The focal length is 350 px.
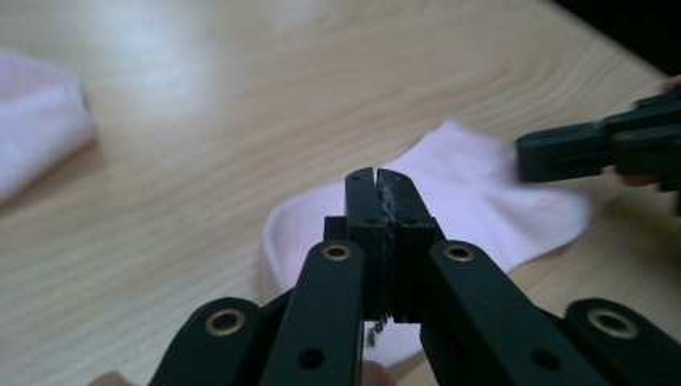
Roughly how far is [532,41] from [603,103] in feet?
0.322

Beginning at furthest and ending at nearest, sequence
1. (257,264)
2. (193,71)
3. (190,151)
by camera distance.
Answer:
1. (193,71)
2. (190,151)
3. (257,264)

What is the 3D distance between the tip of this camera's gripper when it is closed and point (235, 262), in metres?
0.061

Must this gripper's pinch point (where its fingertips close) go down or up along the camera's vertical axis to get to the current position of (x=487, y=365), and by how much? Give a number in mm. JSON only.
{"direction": "down", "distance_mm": 18}

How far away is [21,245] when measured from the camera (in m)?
0.122

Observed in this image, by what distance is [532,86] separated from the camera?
0.299 metres

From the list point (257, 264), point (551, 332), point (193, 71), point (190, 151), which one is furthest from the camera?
point (193, 71)

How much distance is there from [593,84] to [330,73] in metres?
0.273

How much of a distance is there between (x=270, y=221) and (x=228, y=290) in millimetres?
33

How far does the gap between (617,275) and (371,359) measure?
16.1 cm

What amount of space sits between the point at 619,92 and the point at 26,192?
457 millimetres

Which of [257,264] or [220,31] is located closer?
[257,264]

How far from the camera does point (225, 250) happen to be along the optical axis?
140 millimetres

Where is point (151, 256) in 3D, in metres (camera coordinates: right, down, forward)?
(-0.071, 0.024, 0.131)

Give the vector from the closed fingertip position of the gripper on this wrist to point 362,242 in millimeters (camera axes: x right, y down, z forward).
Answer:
(-5, 5, -32)

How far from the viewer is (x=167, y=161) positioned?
0.158 metres

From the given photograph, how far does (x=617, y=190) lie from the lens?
0.237m

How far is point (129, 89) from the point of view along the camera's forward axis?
17.8 cm

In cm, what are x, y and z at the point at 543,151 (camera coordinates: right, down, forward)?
(11.0, -2.2, 18.5)

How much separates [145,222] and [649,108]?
0.782ft

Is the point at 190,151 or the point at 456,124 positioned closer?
the point at 190,151

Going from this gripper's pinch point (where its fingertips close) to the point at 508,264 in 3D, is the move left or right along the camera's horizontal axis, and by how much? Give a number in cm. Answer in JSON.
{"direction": "right", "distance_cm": 7.3}

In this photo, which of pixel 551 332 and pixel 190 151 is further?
pixel 190 151

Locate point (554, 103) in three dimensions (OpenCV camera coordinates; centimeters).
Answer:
(18.1, -7.4, 29.0)

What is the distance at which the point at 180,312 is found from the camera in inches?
4.79

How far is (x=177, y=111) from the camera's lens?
177mm

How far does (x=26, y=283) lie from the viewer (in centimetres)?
11.5
